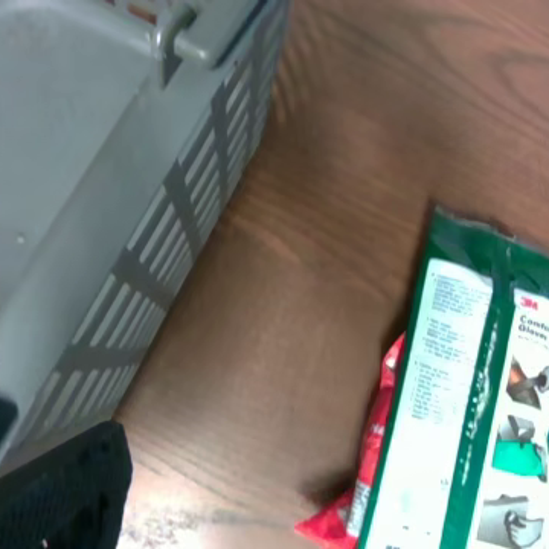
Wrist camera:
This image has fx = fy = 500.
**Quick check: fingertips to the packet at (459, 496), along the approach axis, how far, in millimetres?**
about 160 mm

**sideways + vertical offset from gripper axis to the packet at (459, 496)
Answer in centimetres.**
7.6 cm right, 20.5 cm down

